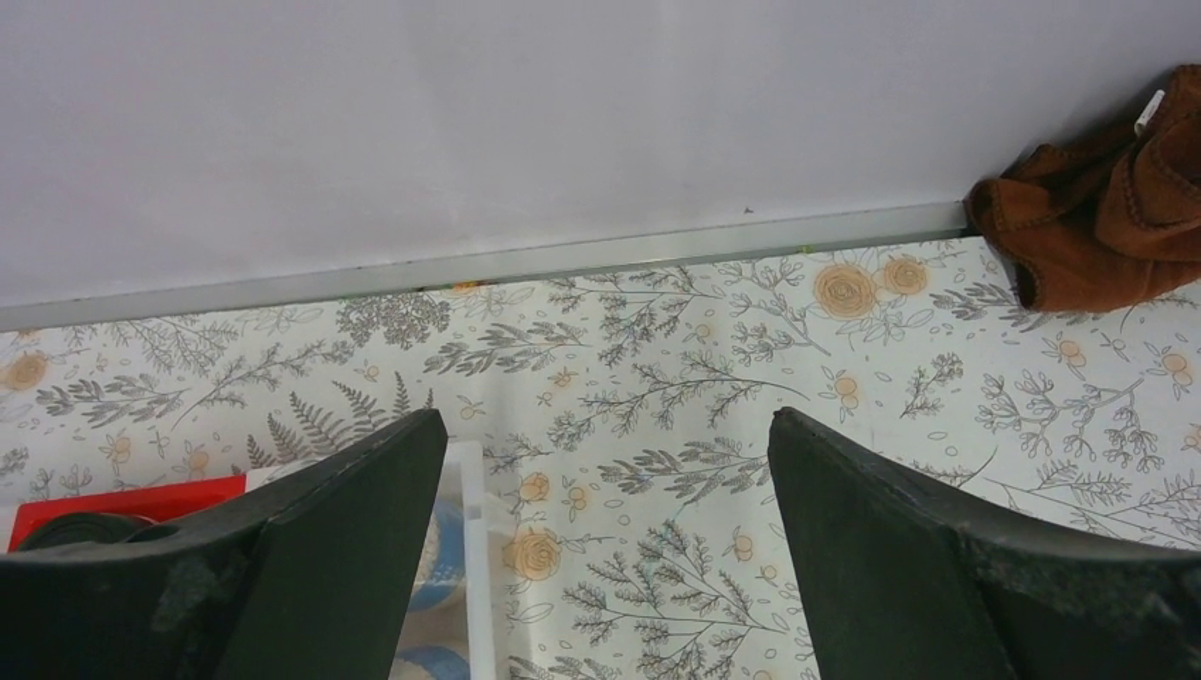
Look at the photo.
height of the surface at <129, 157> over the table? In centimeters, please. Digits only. 13.0
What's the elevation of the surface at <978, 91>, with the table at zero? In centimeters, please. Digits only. 9.9
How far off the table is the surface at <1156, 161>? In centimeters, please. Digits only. 9.9
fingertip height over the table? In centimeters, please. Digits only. 22.7
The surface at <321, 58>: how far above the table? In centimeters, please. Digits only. 17.5
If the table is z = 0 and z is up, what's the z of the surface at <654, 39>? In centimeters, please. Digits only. 16.1
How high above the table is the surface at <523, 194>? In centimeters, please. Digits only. 5.1
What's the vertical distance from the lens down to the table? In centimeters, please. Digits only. 37.3
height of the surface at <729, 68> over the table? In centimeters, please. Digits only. 13.7
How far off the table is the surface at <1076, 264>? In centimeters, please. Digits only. 2.4
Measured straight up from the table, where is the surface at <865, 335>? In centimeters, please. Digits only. 0.0
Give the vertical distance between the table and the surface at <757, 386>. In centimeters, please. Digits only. 0.0
